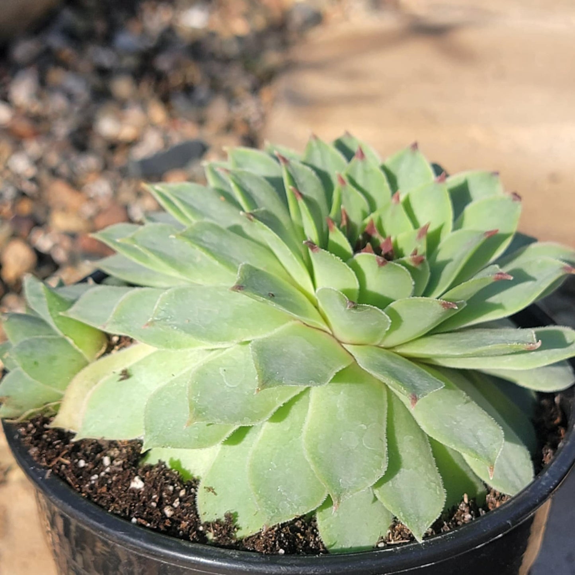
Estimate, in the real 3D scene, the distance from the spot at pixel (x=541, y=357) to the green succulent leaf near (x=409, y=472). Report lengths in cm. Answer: Measured point to point, the spot at pixel (x=541, y=357) and the green succulent leaf near (x=409, y=472) are 4.6 cm apart.
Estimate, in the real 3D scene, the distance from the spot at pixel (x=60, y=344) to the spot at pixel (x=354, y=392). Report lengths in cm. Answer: Measured point to point, the spot at pixel (x=60, y=344) and the spot at pixel (x=354, y=392) are 8.6 cm apart.
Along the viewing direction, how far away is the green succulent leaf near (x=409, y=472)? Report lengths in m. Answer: The green succulent leaf near (x=409, y=472) has a depth from the camera of 0.258 m.
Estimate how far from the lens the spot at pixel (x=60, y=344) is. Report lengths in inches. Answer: The spot at pixel (x=60, y=344) sits 11.5 in from the camera.
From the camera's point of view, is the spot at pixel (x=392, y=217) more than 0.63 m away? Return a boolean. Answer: False
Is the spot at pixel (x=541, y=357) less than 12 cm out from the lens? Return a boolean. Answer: False
